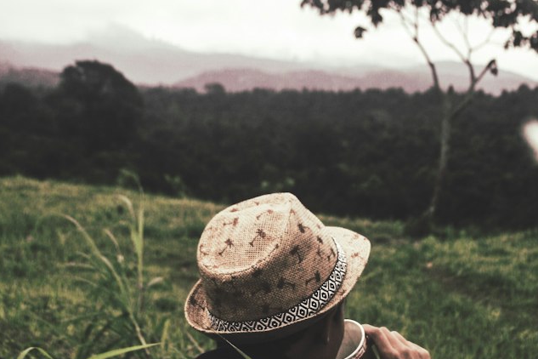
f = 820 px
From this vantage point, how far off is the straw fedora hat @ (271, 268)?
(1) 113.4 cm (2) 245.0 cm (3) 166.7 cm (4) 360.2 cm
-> 1
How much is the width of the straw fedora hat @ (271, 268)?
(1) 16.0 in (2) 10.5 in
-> 2
